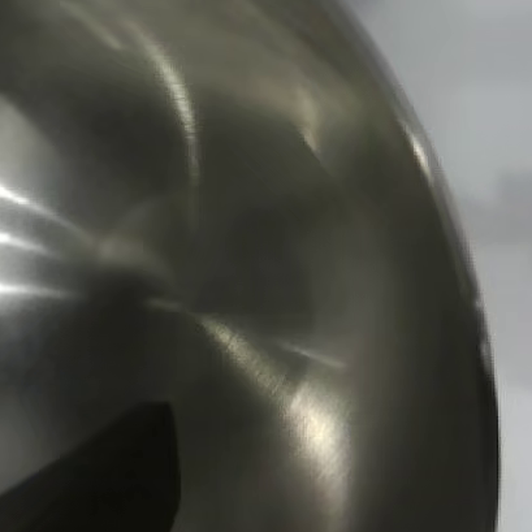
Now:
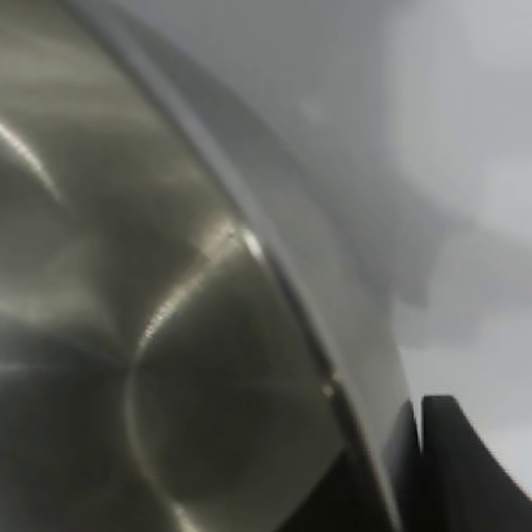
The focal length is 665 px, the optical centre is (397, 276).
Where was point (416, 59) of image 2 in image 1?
[427, 96]
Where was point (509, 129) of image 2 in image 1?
[496, 162]
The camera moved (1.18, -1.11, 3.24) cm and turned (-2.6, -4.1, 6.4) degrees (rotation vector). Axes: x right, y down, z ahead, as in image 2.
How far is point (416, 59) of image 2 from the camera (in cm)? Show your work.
Same point in image 1: (427, 96)
Lens distortion: small
With the camera's turn undone = (427, 96) rotated by (2.6, 4.1, -6.4) degrees = (453, 57)
Parallax in x = 453 - 416 = 37 px
Pixels from centre = 453 - 397 = 56 px
Depth = (focal length * move right - pixels from centre * move ahead) / parallax = (665 * 1.18 - 56 * 3.24) / 37 = (784.7 - 181.44) / 37 = 603.26 / 37 = 16.3 cm
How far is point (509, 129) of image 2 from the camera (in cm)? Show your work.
Same point in image 1: (496, 162)
Lens distortion: small
With the camera's turn undone = (496, 162) rotated by (2.6, 4.1, -6.4) degrees = (531, 116)
Parallax in x = 531 - 509 = 22 px
Pixels from centre = 531 - 397 = 134 px
Depth = (focal length * move right - pixels from centre * move ahead) / parallax = (665 * 1.18 - 134 * 3.24) / 22 = (784.7 - 434.16) / 22 = 350.54 / 22 = 15.9 cm
